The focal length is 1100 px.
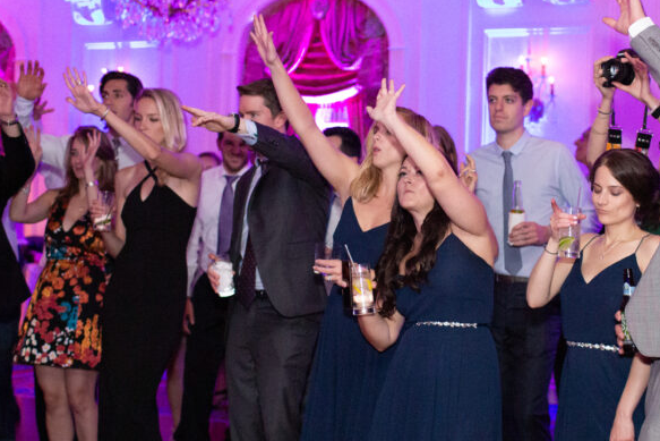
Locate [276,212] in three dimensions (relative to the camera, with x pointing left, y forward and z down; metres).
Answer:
(0.20, 4.15, -0.03)

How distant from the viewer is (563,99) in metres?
8.48

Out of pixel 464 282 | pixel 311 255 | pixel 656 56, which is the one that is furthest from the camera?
pixel 311 255

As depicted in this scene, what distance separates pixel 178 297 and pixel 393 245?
1.36 m

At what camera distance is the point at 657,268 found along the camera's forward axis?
113 inches

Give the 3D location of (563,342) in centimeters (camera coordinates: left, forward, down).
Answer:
(-114, 535, 60)

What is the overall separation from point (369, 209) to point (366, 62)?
6.34 m

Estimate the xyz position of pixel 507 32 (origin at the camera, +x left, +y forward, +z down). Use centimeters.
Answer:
(-143, 876, -151)

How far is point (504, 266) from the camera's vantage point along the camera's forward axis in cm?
477

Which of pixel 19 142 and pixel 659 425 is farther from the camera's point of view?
pixel 19 142

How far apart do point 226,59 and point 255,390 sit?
6.25m

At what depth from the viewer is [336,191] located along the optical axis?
386 cm

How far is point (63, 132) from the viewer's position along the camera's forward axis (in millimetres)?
10689

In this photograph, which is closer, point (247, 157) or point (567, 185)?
point (567, 185)

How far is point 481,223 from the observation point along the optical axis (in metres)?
3.22

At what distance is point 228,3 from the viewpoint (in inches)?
399

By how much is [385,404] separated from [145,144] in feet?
4.98

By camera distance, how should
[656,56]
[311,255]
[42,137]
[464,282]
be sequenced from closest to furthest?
1. [656,56]
2. [464,282]
3. [311,255]
4. [42,137]

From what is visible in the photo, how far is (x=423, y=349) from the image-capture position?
323cm

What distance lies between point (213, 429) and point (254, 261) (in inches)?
117

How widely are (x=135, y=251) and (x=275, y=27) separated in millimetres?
6155

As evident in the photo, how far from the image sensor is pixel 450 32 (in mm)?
9154

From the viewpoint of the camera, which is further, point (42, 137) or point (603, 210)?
point (42, 137)
